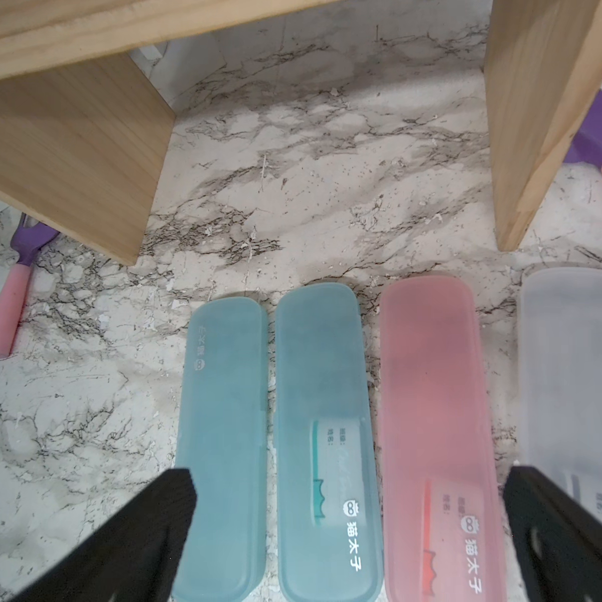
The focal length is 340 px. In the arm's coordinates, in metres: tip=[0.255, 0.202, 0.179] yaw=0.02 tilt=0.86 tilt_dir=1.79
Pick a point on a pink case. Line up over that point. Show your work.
Pink case: pixel (442, 498)
Where the gripper would land: (392, 461)
Error right in the image: about 0.034 m
Error up in the image: about -0.020 m
Image right, in the arm's axes = (cos(yaw), sin(yaw)) = (cos(0.02), sin(0.02)) = (1.000, 0.020)
Image up, in the arm's axes = (-sin(yaw), cos(yaw)) = (-0.020, 1.000)
Move = error right * image right + error up * image up = 0.034 * (1.000, 0.020) + (-0.020) * (-0.020, 1.000) = (0.034, -0.019) m
Target = tip + move = (0.255, 0.202) + (0.034, -0.019) = (0.289, 0.183) m
Length of the move = sqrt(0.034^2 + (-0.019)^2) = 0.039 m
Lined up before the move (within 0.02 m)? 0.039 >= 0.02, so no
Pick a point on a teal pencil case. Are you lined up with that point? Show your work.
Teal pencil case: pixel (221, 440)
Where the gripper would land: (392, 461)
Error right in the image: about -0.138 m
Error up in the image: about 0.012 m
Image right, in the arm's axes = (cos(yaw), sin(yaw)) = (cos(0.02), sin(0.02)) = (1.000, 0.020)
Image up, in the arm's axes = (-sin(yaw), cos(yaw)) = (-0.020, 1.000)
Move = error right * image right + error up * image up = -0.138 * (1.000, 0.020) + 0.012 * (-0.020, 1.000) = (-0.138, 0.009) m
Target = tip + move = (0.255, 0.202) + (-0.138, 0.009) = (0.117, 0.211) m
Length of the move = sqrt((-0.138)^2 + 0.009^2) = 0.138 m
Lined up (within 0.02 m)? 0.138 >= 0.02, so no
